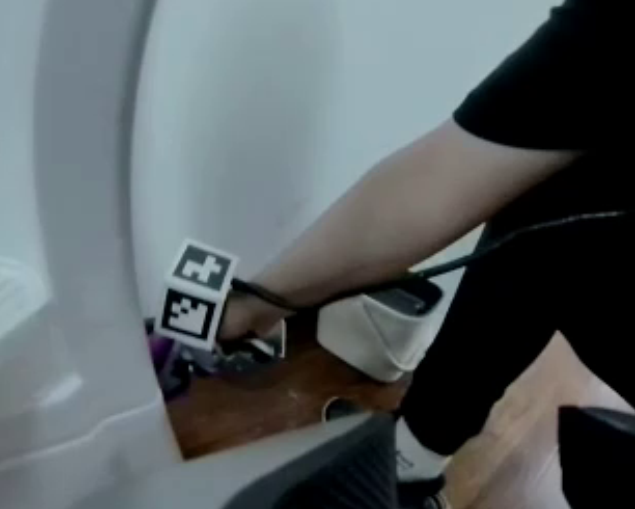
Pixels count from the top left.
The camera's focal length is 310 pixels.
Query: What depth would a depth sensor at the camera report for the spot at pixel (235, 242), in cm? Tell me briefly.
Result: Roughly 64.6 centimeters from the viewpoint.
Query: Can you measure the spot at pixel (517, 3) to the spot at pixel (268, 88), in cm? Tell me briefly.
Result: approx 68.8 centimeters
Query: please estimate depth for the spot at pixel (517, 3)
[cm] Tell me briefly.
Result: Depth: 58.3 centimeters.
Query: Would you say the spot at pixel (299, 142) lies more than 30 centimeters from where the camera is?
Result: yep
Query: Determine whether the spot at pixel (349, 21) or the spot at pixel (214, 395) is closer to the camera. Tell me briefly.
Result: The spot at pixel (349, 21), by the look of it.
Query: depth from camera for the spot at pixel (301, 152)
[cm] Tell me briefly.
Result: Roughly 61.1 centimeters.
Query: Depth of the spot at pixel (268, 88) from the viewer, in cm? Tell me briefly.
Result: It's roughly 52.3 centimeters from the lens.
